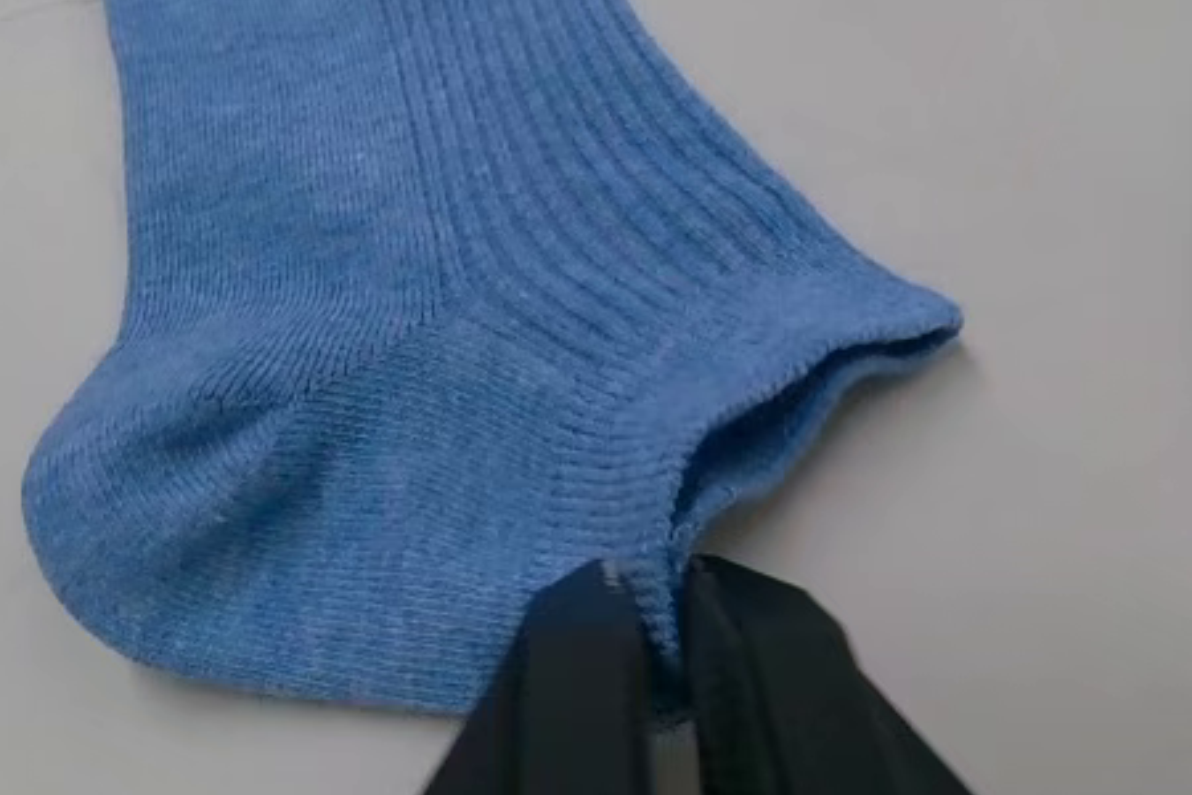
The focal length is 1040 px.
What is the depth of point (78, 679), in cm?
11.7
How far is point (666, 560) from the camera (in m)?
0.096
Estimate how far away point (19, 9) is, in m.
0.166
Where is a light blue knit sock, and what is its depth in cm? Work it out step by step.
Location: (480, 316)
Edges: (132, 247), (957, 324)
Size in pixels = √((957 - 132)² + (324 - 247)²) = 829 px
Real size ≈ 10.0 cm
Depth = focal length × real size / size in pixels = 1040 × 10.0 / 829 = 12.5 cm
